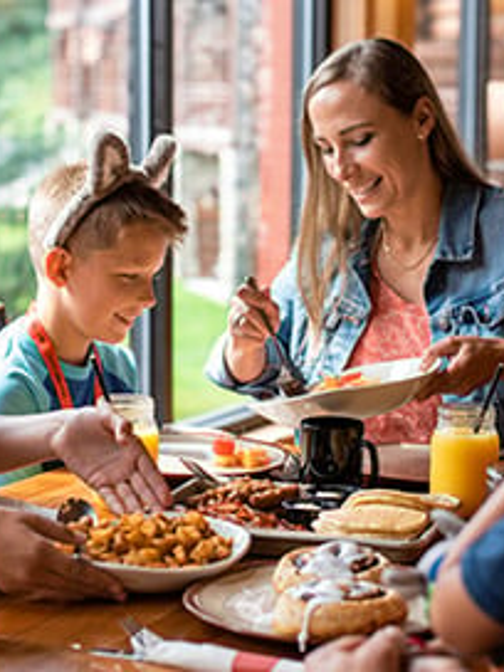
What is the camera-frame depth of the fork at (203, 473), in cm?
203.4
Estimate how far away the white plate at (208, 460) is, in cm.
224.2
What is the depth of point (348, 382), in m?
2.290
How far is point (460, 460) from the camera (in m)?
1.917
